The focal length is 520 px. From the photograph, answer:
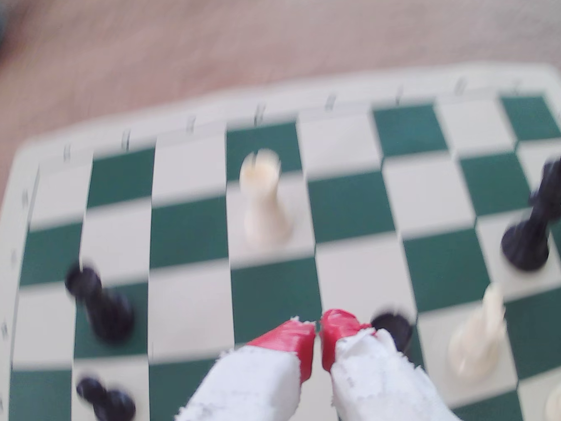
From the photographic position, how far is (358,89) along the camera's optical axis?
0.980 feet

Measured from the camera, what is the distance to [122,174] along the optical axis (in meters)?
0.27

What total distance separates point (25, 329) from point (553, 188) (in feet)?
0.82

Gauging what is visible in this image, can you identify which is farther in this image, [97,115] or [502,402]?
[97,115]

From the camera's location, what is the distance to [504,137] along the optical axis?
26.6 cm

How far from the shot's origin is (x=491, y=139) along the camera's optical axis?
0.873 ft

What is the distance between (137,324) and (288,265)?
73 mm

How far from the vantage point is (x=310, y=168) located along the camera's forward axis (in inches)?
10.34

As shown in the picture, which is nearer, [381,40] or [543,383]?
[543,383]

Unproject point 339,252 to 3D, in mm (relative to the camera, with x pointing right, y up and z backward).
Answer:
(27, -19, -231)

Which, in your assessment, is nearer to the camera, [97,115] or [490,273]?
[490,273]

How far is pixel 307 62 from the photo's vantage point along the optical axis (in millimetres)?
319

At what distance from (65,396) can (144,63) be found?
23.5cm

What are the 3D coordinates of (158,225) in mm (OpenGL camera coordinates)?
(-60, -7, -249)

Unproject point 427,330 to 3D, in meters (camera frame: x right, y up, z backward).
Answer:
(0.061, -0.050, -0.202)

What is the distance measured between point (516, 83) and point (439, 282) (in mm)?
164

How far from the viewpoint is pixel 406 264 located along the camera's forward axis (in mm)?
223

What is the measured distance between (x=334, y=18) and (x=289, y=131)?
127mm

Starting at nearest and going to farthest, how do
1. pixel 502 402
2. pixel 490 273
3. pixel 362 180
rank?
pixel 502 402 < pixel 490 273 < pixel 362 180

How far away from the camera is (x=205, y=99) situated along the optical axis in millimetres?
306

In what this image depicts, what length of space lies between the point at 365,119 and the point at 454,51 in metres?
0.10

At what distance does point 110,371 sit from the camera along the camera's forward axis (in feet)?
0.67

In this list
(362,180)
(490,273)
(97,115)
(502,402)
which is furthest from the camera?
(97,115)
